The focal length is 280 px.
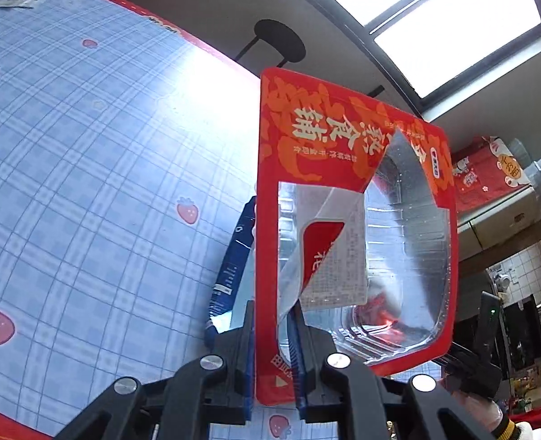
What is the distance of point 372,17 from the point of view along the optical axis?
111.2cm

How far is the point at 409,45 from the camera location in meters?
1.232

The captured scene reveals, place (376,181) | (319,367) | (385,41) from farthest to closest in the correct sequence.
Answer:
1. (385,41)
2. (376,181)
3. (319,367)

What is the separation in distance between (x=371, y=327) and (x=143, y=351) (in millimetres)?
164

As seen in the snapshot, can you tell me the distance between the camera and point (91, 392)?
0.443ft

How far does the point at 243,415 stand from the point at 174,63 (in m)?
0.474

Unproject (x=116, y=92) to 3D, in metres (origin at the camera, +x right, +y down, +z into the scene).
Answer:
(-0.189, -0.161, 0.279)

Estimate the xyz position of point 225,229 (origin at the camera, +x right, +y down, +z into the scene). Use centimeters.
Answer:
(-4.9, 0.9, 29.6)

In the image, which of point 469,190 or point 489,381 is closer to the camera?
point 489,381

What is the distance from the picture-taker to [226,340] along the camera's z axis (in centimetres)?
8.7

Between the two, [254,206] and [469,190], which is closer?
[254,206]

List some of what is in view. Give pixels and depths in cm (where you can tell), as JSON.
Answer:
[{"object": "blue checked tablecloth", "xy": [46, 178], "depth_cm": 18.3}, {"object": "clear plastic tray", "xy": [352, 232]}]

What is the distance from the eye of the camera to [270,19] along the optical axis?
1.024 metres

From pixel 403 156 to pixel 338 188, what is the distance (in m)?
0.049

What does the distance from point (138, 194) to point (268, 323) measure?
200 mm

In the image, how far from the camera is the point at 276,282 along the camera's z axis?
0.107m

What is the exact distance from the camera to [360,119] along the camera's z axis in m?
0.130

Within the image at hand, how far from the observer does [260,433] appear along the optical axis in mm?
198
